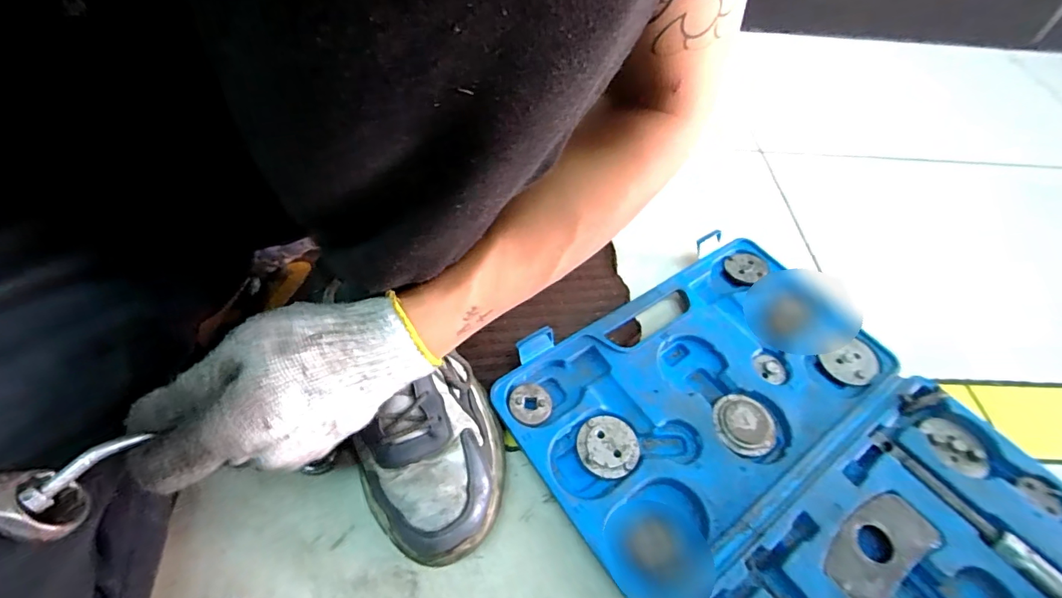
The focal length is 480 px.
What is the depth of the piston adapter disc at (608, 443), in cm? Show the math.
Edge pixels: (575, 445), (640, 445)
True span ≈ 5.2 cm
Span in the image = 640 − 575 = 65 px
Depth = focal length × true span ÷ span in the image = 480 × 5.2 ÷ 65 = 38.4 cm
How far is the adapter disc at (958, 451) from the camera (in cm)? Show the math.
Edge pixels: (922, 420), (989, 473)
True span ≈ 7.4 cm
Span in the image = √((989 − 922)² + (473 − 420)²) = 85 px
Depth = focal length × true span ÷ span in the image = 480 × 7.4 ÷ 85 = 41.8 cm
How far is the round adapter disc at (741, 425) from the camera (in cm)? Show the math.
Edge pixels: (714, 425), (776, 425)
True span ≈ 5.2 cm
Span in the image = 776 − 714 = 62 px
Depth = focal length × true span ÷ span in the image = 480 × 5.2 ÷ 62 = 40.3 cm
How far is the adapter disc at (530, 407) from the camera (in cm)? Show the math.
Edge pixels: (508, 404), (552, 404)
True span ≈ 3.7 cm
Span in the image = 552 − 508 = 44 px
Depth = focal length × true span ÷ span in the image = 480 × 3.7 ÷ 44 = 40.4 cm
